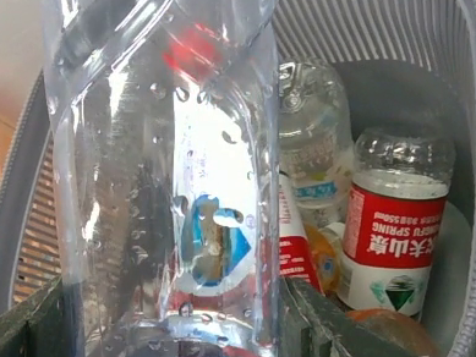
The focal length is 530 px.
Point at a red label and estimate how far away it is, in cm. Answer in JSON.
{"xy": [393, 224], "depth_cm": 35.2}
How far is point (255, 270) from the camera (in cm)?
12.1
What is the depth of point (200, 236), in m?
0.12
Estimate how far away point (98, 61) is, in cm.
11.0
